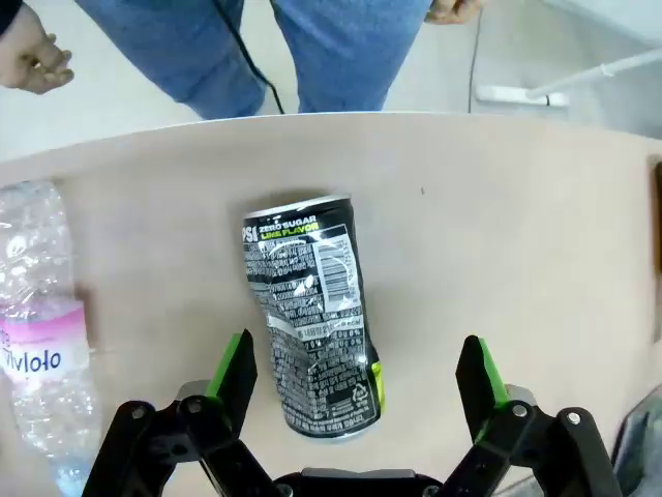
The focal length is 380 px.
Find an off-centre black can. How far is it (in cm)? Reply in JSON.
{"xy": [307, 310], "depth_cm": 15.6}
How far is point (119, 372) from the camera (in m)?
0.18
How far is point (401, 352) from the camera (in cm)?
21.8
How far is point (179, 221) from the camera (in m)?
0.18
